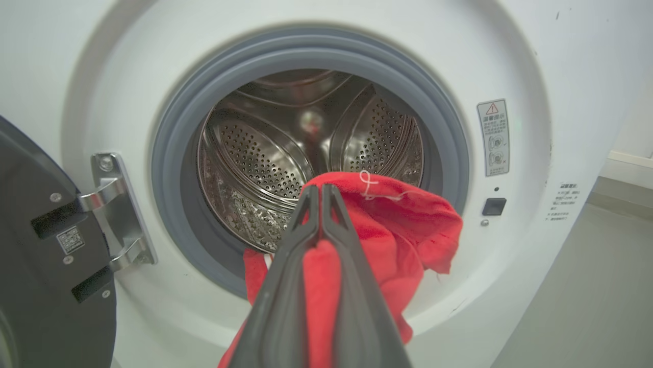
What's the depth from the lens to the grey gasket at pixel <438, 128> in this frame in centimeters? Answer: 23.9
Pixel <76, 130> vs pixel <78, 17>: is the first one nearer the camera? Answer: No
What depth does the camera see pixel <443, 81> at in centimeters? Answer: 22.3
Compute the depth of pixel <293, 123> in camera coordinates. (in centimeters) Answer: 61.7
